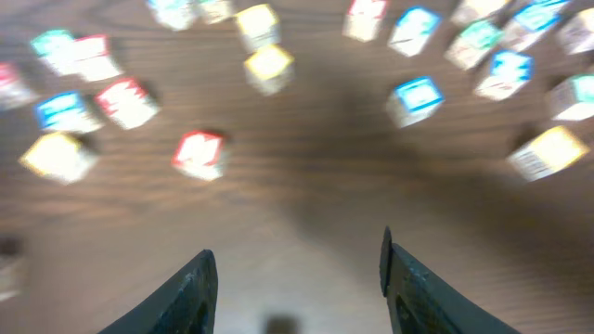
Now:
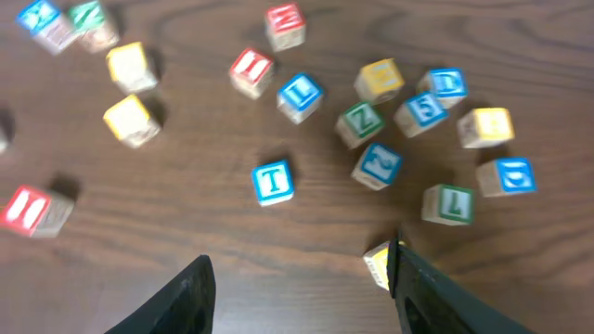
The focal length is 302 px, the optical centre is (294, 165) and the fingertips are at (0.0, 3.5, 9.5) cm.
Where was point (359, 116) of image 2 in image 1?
[474, 33]
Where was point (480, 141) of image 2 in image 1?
[590, 40]
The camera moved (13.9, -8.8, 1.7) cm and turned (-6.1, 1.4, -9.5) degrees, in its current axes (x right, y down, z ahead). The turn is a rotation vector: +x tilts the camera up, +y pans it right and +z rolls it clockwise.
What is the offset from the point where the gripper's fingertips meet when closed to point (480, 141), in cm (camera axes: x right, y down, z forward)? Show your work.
Same point in image 1: (590, 40)
Lens distortion: small
Corrected for the turn = (590, 40) rotated by (6.1, -1.4, 9.5) degrees = (607, 56)
Shift in x = 607 − 480 = 127 px
Pixels from centre = 607 − 294 = 313 px
Depth = (focal length × move right − pixels from centre × move ahead) ÷ shift = (302 × 13.9 − 313 × 1.7) ÷ 127 = (4197.8 − 532.1) ÷ 127 = 3665.7 ÷ 127 = 28.9 cm
Right of the camera ≈ 18.0 cm
Down from the camera ≈ -2.3 cm
From the fingertips = (right, down, depth) − fingertips = (18.0, -2.3, 28.9) − (0.0, 3.5, 9.5) = (18.0, -5.8, 19.4) cm
Between the fingers? no
